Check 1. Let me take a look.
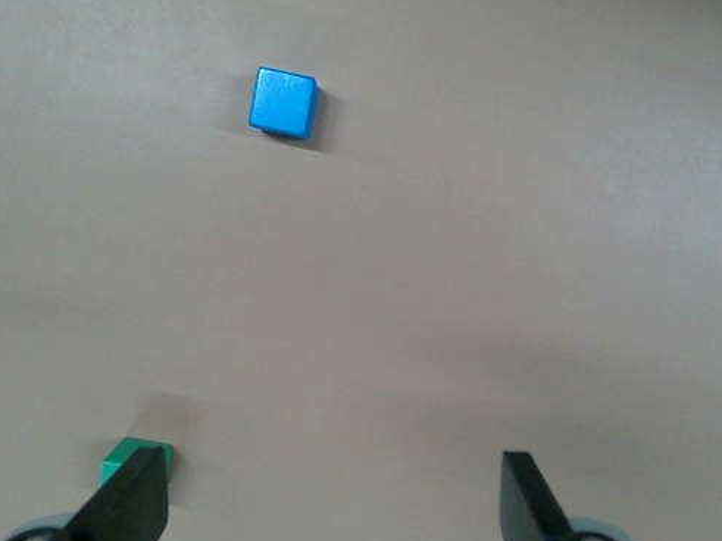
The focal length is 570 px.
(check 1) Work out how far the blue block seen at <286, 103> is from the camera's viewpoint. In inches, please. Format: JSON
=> {"estimate_in": 19.1}
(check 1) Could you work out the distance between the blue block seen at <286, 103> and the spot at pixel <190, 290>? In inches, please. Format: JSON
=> {"estimate_in": 8.0}
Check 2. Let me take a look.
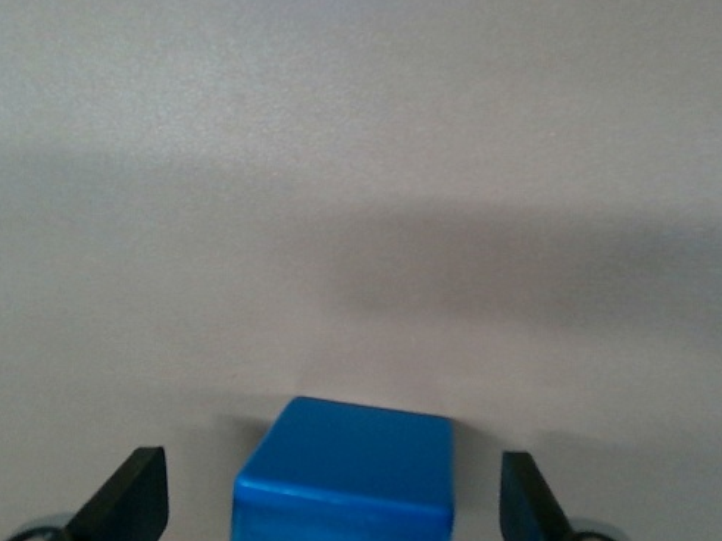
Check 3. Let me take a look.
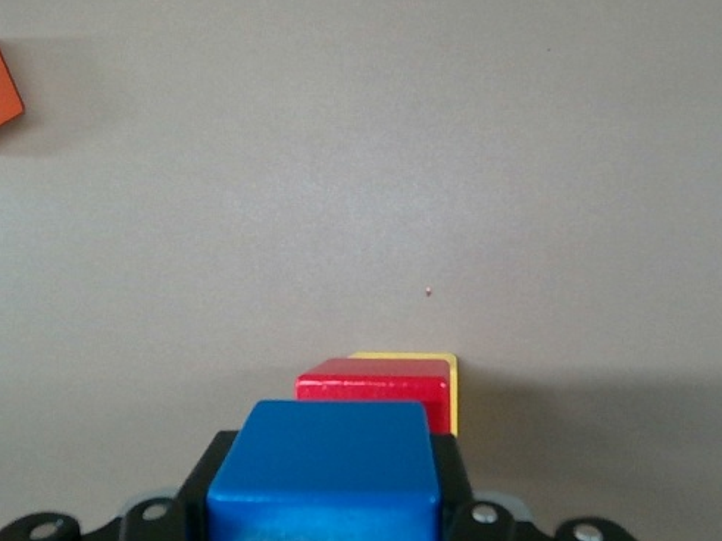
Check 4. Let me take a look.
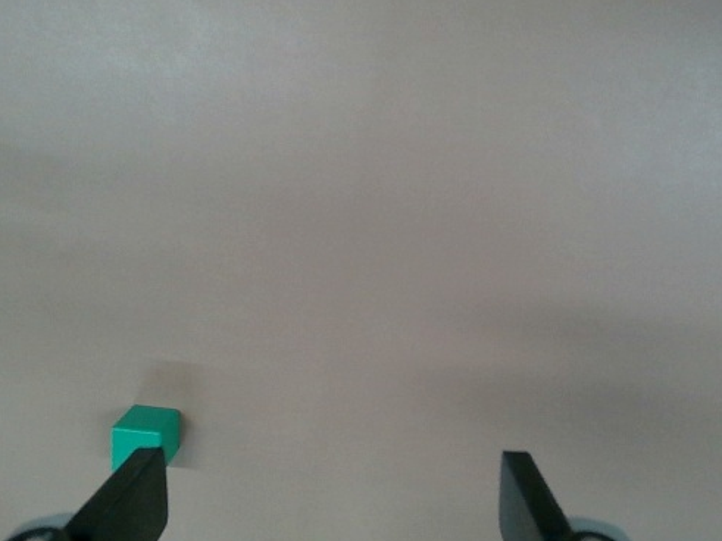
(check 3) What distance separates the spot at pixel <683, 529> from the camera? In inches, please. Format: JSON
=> {"estimate_in": 10.0}
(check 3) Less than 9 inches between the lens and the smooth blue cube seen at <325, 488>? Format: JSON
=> {"estimate": true}
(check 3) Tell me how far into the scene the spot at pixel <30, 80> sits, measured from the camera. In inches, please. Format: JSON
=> {"estimate_in": 12.6}
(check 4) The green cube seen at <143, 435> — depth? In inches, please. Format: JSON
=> {"estimate_in": 21.9}
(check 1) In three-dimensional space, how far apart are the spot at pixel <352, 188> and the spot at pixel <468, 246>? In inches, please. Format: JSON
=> {"estimate_in": 4.9}
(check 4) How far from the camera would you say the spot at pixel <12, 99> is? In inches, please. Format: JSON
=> {"estimate_in": 21.3}
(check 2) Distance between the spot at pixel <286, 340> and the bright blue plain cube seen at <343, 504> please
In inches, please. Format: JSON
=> {"estimate_in": 2.2}
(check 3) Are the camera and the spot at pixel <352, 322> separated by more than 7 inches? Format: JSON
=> {"estimate": true}
